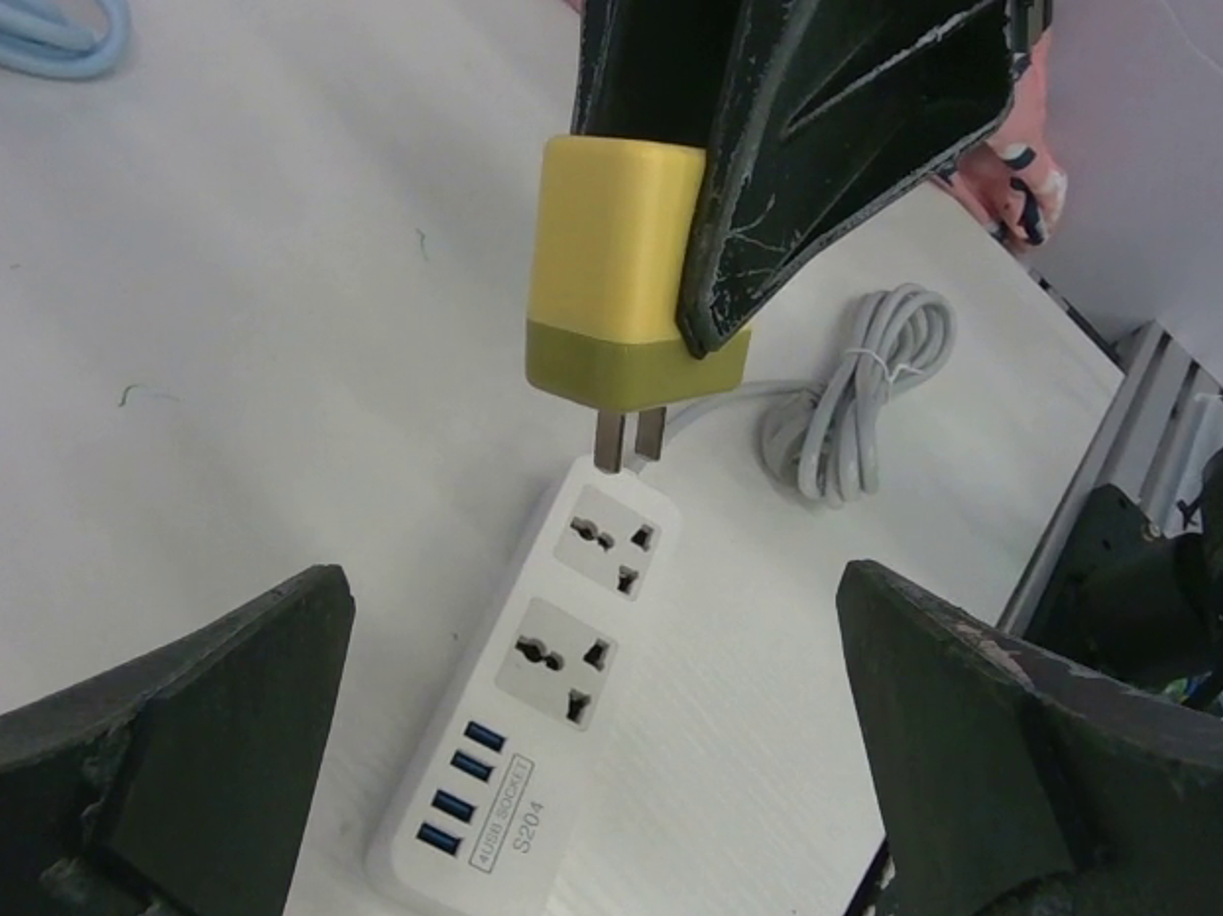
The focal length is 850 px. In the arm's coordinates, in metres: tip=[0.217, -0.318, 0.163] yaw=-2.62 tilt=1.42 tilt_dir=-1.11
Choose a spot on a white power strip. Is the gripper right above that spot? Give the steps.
White power strip: pixel (490, 797)
Spot straight below the gripper: (414, 746)
Error right in the picture ≈ 0.021 m
Error up in the picture ≈ -0.016 m
Picture right, in the arm's axes = (cos(yaw), sin(yaw)) = (cos(-2.62), sin(-2.62)) = (-0.867, -0.498)
Picture up, in the arm's axes = (-sin(yaw), cos(yaw)) = (0.498, -0.867)
Move = error right * picture right + error up * picture up = 0.021 * (-0.867, -0.498) + (-0.016) * (0.498, -0.867) = (-0.026, 0.003) m
Target = tip + move = (0.217, -0.318) + (-0.026, 0.003) = (0.191, -0.315) m
Length of the move = sqrt((-0.026)^2 + 0.003^2) = 0.026 m
Lined up (within 0.02 m)? 0.026 >= 0.02, so no
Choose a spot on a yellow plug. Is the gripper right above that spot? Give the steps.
Yellow plug: pixel (612, 362)
Spot straight below the gripper: (414, 746)
Error right in the picture ≈ -0.007 m (as if seen from straight overhead; perspective puts the point's pixel right of the landing spot)
Error up in the picture ≈ 0.028 m
Picture right, in the arm's axes = (cos(yaw), sin(yaw)) = (cos(-2.62), sin(-2.62)) = (-0.867, -0.498)
Picture up, in the arm's axes = (-sin(yaw), cos(yaw)) = (0.498, -0.867)
Move = error right * picture right + error up * picture up = -0.007 * (-0.867, -0.498) + 0.028 * (0.498, -0.867) = (0.020, -0.021) m
Target = tip + move = (0.217, -0.318) + (0.020, -0.021) = (0.237, -0.339) m
Length of the move = sqrt(0.020^2 + (-0.021)^2) = 0.029 m
Lined up (within 0.02 m)? 0.029 >= 0.02, so no
